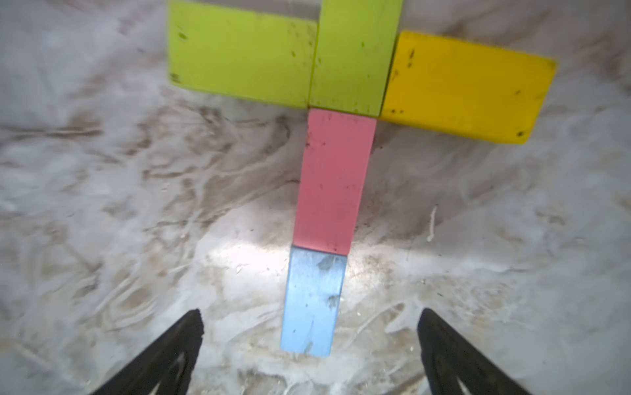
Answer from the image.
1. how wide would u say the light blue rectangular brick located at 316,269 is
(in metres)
roughly 0.028 m
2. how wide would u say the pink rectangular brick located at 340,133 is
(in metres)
roughly 0.028 m
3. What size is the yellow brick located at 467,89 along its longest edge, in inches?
roughly 2.3 in
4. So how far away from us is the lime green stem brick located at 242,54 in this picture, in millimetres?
roughly 88 mm
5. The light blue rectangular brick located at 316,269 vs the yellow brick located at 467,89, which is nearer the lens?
the yellow brick
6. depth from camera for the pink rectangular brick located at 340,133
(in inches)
roughly 3.7 in
